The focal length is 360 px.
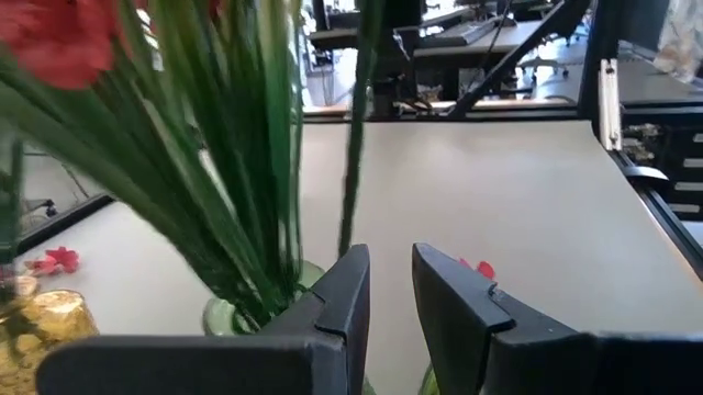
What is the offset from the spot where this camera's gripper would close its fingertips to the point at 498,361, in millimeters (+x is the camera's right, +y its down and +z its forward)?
(12, 6, -55)

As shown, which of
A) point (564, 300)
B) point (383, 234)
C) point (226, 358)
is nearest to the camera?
point (226, 358)

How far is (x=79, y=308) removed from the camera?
9.45 inches

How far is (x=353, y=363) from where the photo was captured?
0.069 m

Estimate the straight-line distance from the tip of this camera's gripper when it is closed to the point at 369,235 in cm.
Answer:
29.2

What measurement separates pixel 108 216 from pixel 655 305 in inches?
24.96

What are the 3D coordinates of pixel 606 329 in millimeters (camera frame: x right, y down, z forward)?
(188, 96, 263)

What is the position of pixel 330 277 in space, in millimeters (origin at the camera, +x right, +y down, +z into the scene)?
(-5, 17, 79)

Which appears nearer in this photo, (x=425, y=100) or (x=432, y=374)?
(x=432, y=374)

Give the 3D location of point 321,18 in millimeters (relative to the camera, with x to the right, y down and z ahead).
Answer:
(-125, -696, 1339)

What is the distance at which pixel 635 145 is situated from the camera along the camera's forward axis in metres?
0.622

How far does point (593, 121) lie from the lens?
59.4 centimetres

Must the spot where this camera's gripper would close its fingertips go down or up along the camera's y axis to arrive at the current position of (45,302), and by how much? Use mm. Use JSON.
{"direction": "down", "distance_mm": 47}

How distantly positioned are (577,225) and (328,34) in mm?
1184

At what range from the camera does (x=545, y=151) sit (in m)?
0.538

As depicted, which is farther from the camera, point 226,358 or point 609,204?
point 609,204

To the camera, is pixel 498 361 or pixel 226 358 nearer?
pixel 226 358

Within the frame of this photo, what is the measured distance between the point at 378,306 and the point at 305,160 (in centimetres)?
35.9

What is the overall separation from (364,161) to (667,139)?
51.9 centimetres

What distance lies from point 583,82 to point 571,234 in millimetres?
376

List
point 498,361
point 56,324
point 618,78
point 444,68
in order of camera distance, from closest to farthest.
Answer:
point 498,361
point 56,324
point 618,78
point 444,68

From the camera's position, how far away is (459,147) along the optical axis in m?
0.587

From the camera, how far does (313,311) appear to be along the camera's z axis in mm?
64

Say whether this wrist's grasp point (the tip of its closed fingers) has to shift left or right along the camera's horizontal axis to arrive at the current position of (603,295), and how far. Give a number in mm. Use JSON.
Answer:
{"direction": "right", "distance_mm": 195}

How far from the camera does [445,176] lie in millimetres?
506

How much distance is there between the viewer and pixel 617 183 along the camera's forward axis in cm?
43.7

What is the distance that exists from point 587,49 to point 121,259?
0.749 metres
